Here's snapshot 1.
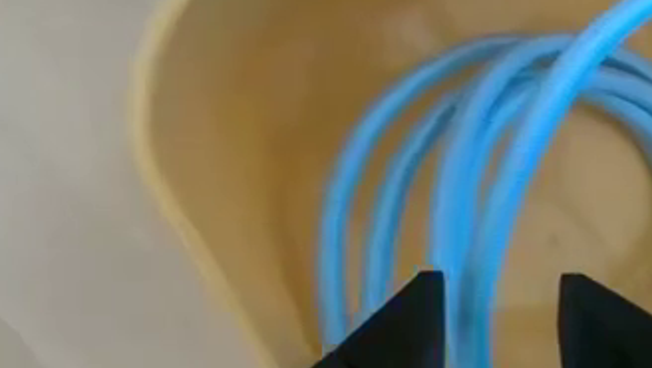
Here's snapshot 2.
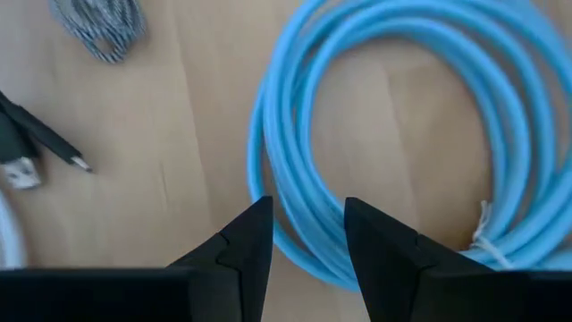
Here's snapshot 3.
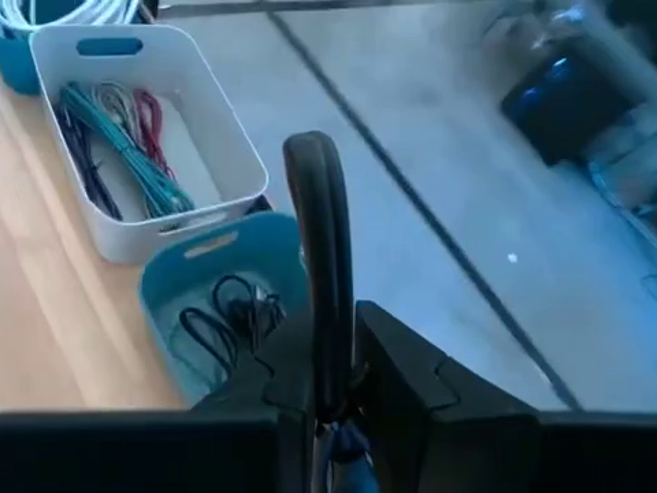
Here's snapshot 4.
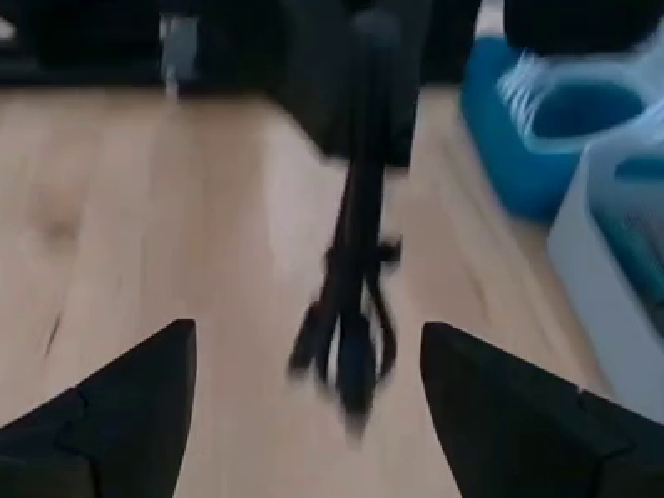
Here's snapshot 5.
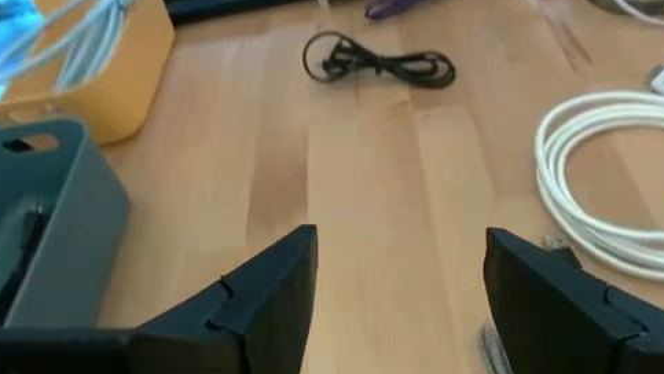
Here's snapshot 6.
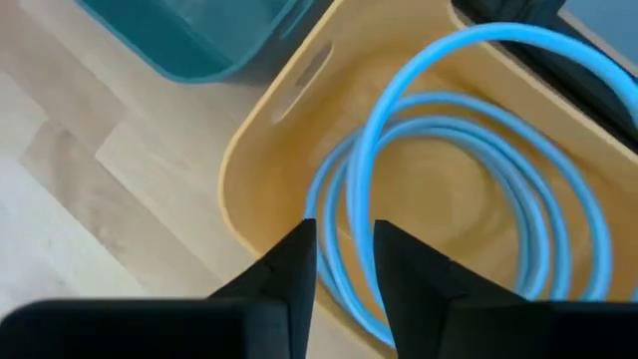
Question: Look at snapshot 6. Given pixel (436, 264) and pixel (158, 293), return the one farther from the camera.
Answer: pixel (158, 293)

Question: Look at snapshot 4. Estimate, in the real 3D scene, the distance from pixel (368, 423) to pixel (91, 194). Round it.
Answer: 28 centimeters

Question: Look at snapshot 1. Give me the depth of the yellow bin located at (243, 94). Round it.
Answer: 18 centimeters

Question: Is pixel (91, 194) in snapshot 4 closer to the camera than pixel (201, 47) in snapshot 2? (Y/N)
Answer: N

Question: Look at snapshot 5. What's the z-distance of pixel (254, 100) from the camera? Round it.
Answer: 43 centimeters

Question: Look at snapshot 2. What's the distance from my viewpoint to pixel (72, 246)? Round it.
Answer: 13 centimeters

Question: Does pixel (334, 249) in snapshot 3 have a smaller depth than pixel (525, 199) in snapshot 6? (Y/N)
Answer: Y

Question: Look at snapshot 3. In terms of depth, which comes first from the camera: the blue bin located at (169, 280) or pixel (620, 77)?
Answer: the blue bin located at (169, 280)

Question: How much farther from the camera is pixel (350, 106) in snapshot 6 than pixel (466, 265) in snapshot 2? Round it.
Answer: 15 centimeters

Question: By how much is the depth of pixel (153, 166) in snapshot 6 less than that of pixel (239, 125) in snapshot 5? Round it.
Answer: 18 centimeters

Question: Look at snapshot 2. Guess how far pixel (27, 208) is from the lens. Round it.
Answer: 13 centimeters

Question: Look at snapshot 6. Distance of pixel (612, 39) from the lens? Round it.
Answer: 18 centimeters

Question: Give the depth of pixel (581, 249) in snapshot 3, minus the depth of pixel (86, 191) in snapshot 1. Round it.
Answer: 207 centimeters

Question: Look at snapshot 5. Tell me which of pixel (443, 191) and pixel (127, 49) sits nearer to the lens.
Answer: pixel (443, 191)

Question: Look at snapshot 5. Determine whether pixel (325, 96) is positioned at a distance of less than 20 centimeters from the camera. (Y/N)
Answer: N

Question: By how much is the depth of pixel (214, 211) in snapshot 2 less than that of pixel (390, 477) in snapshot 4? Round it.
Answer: 17 centimeters

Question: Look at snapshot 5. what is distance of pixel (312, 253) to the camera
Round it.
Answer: 10 centimeters

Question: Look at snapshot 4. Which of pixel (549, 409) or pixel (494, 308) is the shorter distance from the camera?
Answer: pixel (549, 409)

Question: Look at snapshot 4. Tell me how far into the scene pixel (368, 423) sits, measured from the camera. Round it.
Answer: 32 centimeters

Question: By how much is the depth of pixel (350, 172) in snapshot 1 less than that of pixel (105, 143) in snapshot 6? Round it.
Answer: 6 centimeters

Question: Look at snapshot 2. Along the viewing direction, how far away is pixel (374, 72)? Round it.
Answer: 14 centimeters

